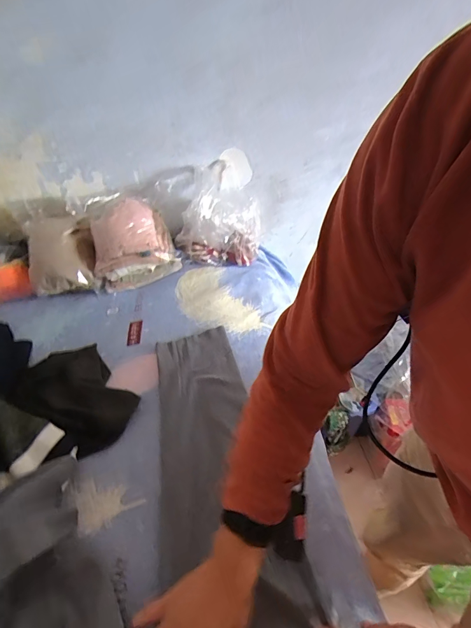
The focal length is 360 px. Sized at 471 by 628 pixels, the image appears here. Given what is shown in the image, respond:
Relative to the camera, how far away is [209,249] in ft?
2.967

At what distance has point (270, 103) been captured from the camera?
2.799 feet

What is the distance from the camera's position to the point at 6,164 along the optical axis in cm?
86.2

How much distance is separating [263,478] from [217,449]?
21.6 cm

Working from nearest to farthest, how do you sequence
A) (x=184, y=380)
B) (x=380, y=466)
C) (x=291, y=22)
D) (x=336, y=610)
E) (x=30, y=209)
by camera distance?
(x=336, y=610) < (x=184, y=380) < (x=291, y=22) < (x=30, y=209) < (x=380, y=466)

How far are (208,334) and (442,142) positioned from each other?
593mm

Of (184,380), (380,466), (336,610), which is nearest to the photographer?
(336,610)

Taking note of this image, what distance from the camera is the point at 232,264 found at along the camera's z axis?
93.4cm

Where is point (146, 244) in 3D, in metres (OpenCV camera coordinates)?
(-0.206, -0.162, 0.847)

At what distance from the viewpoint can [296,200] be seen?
1.024 meters

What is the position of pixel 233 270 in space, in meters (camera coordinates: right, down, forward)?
(-0.006, -0.111, 0.931)

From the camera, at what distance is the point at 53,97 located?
72.8cm

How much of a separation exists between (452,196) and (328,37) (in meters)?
0.810

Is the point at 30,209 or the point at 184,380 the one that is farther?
the point at 30,209

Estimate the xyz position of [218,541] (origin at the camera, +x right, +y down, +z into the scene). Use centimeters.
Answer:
(-1.9, 25.0, 40.0)

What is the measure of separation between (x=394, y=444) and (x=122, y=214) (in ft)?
3.228

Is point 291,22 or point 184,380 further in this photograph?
point 291,22

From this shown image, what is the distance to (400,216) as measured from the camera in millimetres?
234

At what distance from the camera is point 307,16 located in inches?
30.30

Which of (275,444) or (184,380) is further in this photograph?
(184,380)

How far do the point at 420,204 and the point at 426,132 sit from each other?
0.040 metres

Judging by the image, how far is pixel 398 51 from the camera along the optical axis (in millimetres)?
853

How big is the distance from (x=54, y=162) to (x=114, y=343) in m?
0.486
